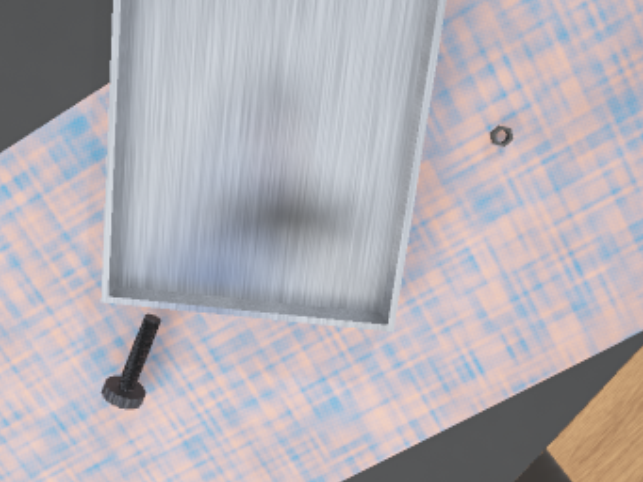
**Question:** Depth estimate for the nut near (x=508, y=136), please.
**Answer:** Estimated at 33.1 centimetres.

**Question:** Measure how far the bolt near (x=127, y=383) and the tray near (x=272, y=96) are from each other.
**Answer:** Estimated: 17.4 centimetres.

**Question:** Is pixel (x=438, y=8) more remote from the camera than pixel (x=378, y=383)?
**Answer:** no

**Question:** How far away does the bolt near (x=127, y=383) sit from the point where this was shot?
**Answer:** I'd say 33.2 centimetres.

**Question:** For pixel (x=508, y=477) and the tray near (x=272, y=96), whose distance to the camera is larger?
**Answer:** Pixel (x=508, y=477) lies farther out.

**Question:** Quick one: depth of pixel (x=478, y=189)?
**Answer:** About 33.9 centimetres from the camera.

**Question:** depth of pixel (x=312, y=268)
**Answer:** Close to 33.9 centimetres.

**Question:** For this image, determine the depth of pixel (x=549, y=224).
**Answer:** About 34.6 centimetres from the camera.

